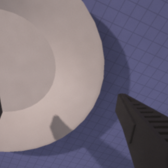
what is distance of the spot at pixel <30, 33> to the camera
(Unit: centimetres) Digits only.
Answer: 12.5
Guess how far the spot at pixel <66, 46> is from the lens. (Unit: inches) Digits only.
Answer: 5.0
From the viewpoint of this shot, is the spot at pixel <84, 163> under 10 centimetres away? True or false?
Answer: False
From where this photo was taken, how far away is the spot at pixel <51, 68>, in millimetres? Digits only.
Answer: 141
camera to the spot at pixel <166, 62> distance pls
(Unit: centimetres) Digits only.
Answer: 15.6
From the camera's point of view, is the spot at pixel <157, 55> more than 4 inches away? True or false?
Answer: True
